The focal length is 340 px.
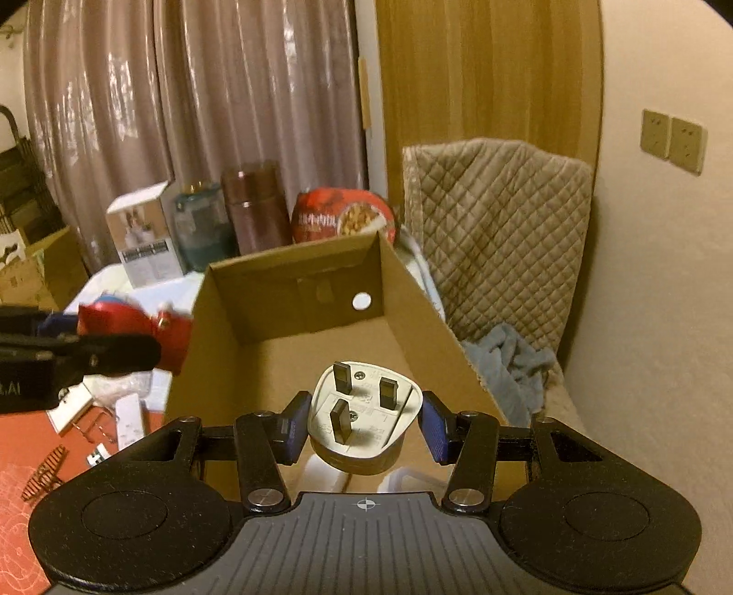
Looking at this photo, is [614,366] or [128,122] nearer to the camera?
[614,366]

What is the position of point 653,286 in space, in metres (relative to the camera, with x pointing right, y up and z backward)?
(0.573, 0.061, -0.503)

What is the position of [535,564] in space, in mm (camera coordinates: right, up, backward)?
(26, -38, -38)

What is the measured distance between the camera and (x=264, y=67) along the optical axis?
110.6 cm

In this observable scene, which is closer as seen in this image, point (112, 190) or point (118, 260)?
point (112, 190)

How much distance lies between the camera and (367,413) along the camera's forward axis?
13.1 centimetres

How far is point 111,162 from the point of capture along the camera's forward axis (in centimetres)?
124.2

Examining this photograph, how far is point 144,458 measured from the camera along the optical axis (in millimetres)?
65

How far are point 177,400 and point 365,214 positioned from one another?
429mm

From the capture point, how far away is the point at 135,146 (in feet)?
4.000

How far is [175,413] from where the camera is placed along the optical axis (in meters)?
0.218

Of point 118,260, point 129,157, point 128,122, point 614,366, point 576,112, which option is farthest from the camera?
point 118,260

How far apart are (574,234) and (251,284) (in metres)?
0.650

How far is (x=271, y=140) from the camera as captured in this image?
129.8cm

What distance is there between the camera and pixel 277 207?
0.569 m

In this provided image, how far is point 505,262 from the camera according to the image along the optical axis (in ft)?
2.218

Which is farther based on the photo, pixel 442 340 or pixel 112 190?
pixel 112 190

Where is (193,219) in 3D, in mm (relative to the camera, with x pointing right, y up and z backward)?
(-325, 184, -571)

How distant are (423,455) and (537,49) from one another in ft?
2.458

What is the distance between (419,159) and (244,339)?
430 mm

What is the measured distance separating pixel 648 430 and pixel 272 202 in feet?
2.882

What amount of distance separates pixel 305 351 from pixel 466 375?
258 millimetres

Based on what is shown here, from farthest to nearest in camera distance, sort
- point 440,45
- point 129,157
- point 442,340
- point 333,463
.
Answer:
point 129,157 > point 440,45 > point 442,340 > point 333,463
